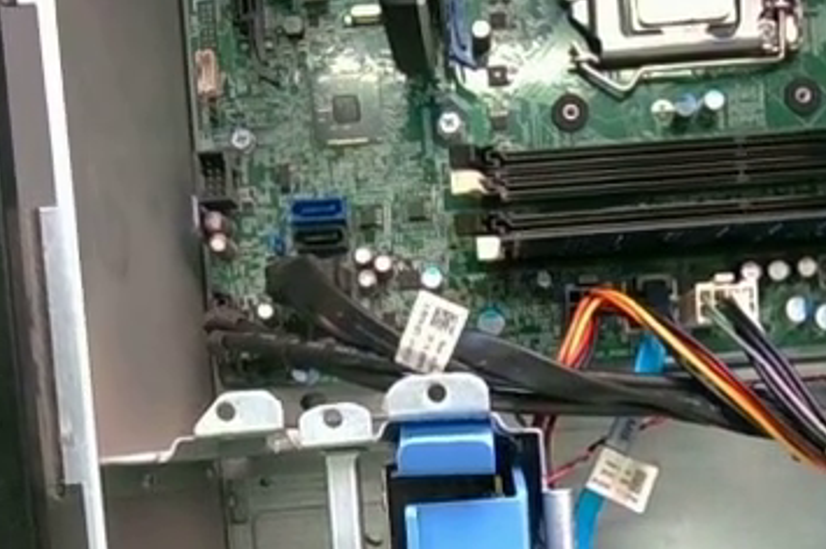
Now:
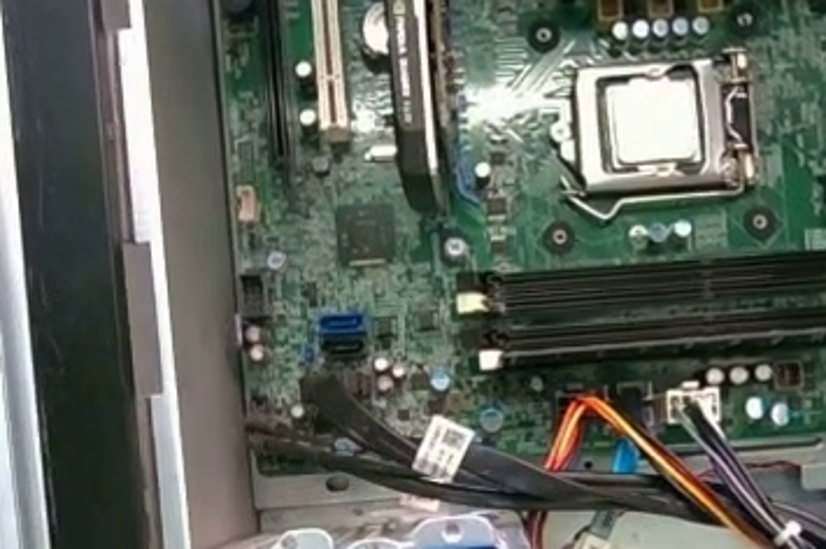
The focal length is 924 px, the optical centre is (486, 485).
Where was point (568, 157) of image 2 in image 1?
[581, 18]
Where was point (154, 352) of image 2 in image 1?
[43, 149]
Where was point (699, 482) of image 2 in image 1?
[736, 382]
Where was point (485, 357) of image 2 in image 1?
[483, 244]
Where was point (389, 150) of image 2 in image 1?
[373, 8]
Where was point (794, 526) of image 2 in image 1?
out of view
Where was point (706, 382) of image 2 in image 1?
[741, 276]
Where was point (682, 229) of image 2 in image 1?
[713, 102]
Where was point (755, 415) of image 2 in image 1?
[796, 318]
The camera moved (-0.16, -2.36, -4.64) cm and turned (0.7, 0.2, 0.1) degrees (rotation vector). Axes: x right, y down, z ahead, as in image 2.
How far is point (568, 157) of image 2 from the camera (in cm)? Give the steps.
In image 1: (581, 18)
Lens distortion: small
Corrected for the turn = (581, 18) rotated by (-0.7, -0.2, -0.1) degrees = (576, 32)
Disparity in y = 32 − 157 = -125 px
Pixels from centre = 32 − 485 = -453 px
Depth = (focal length × move down − pixels from centre × move ahead) ÷ disparity = (924 × (-2.36) − (-453) × (-4.64)) ÷ (-125) = (-2180.64 − 2101.92) ÷ (-125) = -4282.56 ÷ (-125) = 34.3 cm
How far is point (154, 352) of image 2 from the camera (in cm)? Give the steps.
In image 1: (43, 149)
Lens distortion: small
Corrected for the turn = (43, 149) rotated by (-0.7, -0.2, -0.1) degrees = (40, 162)
Disparity in y = 162 − 352 = -190 px
Pixels from centre = 162 − 485 = -323 px
Depth = (focal length × move down − pixels from centre × move ahead) ÷ disparity = (924 × (-2.36) − (-323) × (-4.64)) ÷ (-190) = (-2180.64 − 1498.72) ÷ (-190) = -3679.36 ÷ (-190) = 19.4 cm
